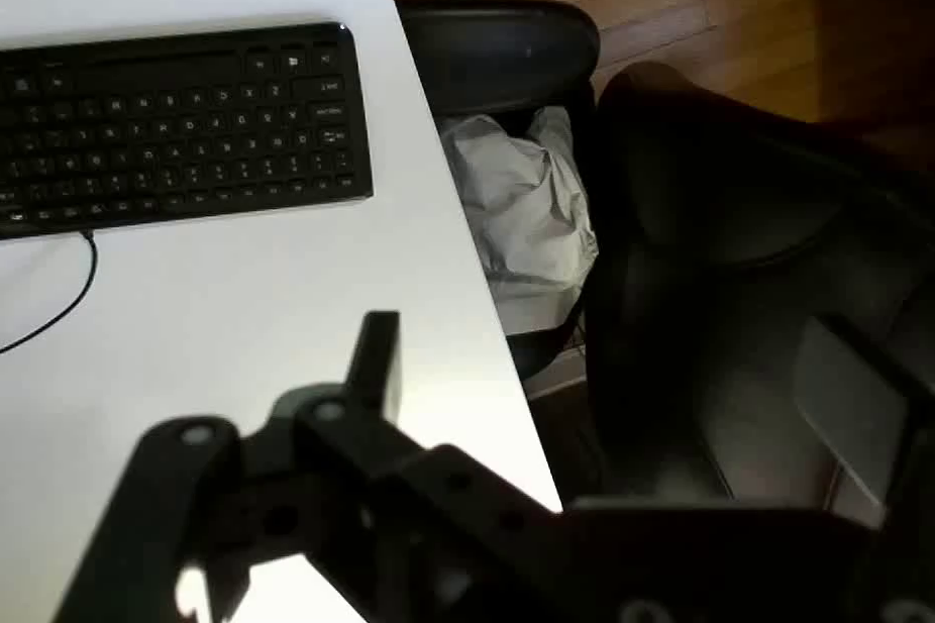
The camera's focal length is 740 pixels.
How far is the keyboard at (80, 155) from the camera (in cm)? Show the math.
Real size ≈ 13.6 cm
Opposite edges: (68, 46), (88, 228)
Size in pixels = √((88 − 68)² + (228 − 46)²) = 183 px
Distance from the camera = focal length × real size / size in pixels = 740 × 13.6 / 183 = 55.0 cm
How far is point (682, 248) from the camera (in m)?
0.755
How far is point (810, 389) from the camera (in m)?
0.156
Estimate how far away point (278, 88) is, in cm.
54.9
